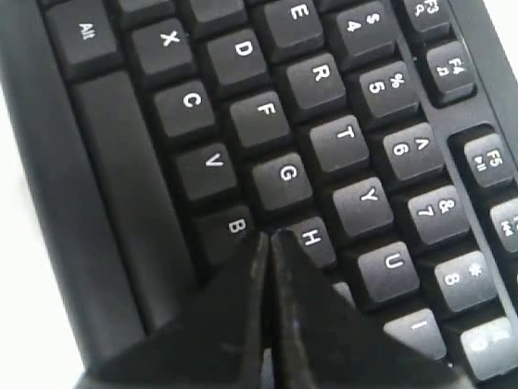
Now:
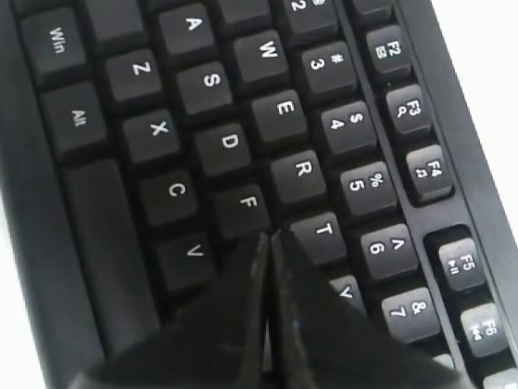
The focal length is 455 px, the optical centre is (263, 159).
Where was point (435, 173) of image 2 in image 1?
[456, 70]
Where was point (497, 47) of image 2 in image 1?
out of view
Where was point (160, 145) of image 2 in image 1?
[172, 55]
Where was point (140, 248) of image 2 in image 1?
[157, 160]
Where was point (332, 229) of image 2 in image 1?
[353, 133]
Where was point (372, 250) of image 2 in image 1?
[396, 151]
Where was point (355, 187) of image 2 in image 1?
[375, 89]
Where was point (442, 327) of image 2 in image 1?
[472, 226]
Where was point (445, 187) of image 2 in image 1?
[467, 83]
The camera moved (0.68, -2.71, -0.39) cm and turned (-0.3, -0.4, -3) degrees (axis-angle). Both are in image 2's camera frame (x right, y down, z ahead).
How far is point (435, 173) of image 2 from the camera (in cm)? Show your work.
Match in image 1: (456, 70)
Lens distortion: small
Without the rotation = (456, 70) rotated by (0.3, 0.4, 3) degrees = (464, 78)
Shift in y = 78 - 173 = -95 px
Pixels from centre = 78 - 159 = -81 px
Depth = (focal length * move down - pixels from centre * move ahead) / shift = (455 * (-2.71) - (-81) * (-0.39)) / (-95) = (-1233.05 - 31.59) / (-95) = -1264.64 / (-95) = 13.3 cm
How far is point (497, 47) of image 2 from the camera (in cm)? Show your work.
Match in image 1: out of view, so can't triangulate
Depth: about 16.1 cm
